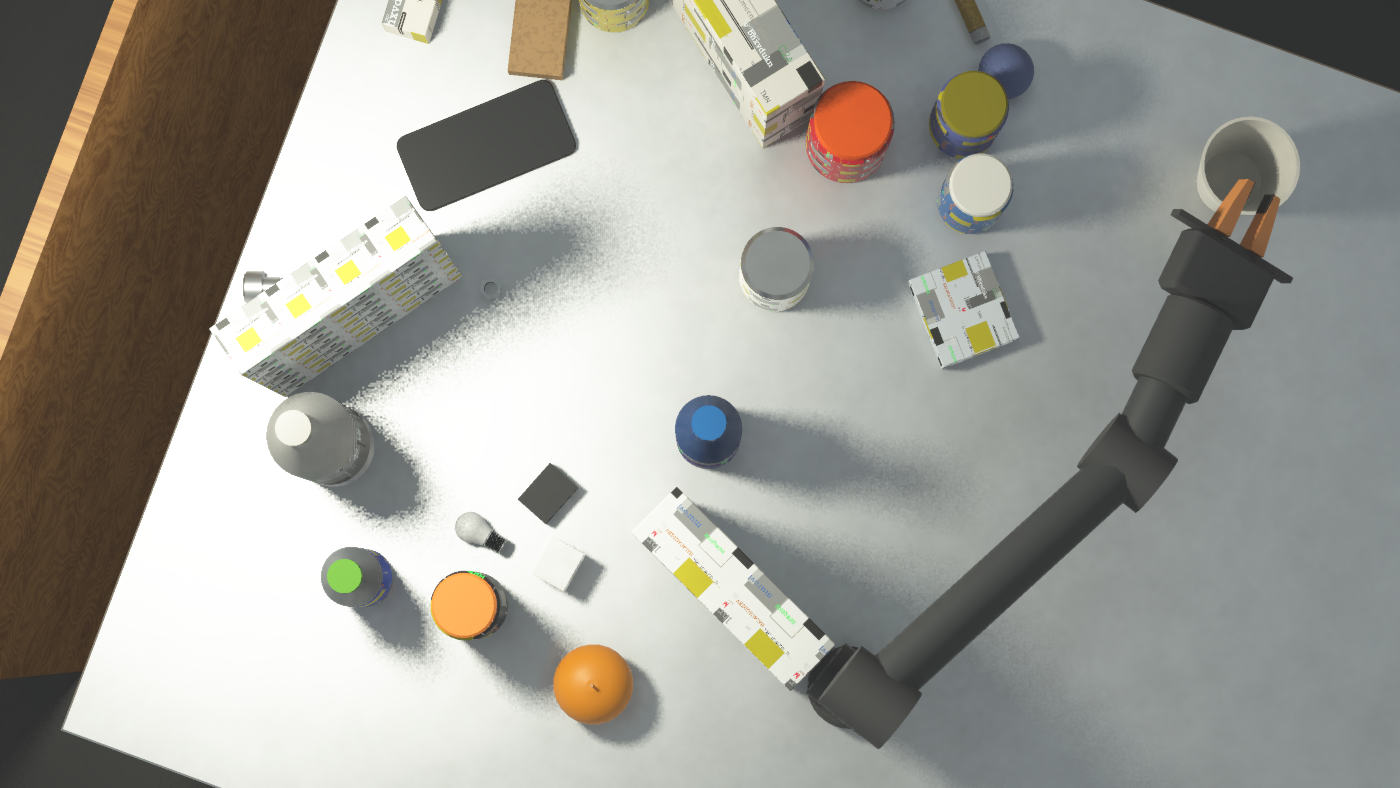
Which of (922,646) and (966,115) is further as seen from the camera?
(966,115)

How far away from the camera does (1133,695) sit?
9.835 ft

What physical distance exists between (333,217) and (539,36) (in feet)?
0.841

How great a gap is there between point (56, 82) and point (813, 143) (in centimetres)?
129.4

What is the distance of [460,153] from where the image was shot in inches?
119.01

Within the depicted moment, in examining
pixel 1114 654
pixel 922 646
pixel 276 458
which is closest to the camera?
pixel 922 646

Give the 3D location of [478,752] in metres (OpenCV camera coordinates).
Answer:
(-0.205, 0.332, 2.994)

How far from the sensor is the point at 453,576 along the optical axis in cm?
286.3

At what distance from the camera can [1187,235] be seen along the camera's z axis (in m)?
2.711

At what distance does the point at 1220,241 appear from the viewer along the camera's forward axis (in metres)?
2.708

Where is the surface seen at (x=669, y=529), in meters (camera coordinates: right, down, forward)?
(-0.026, 0.114, 2.725)

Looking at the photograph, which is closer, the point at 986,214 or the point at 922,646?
the point at 922,646

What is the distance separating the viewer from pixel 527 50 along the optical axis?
3013 millimetres

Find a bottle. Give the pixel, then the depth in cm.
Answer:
[708,431], 278.2 cm

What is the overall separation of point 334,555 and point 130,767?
1.039 m

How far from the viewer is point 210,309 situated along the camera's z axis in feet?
12.412

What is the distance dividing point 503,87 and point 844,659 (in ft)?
2.069

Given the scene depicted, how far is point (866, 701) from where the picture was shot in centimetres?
258.6
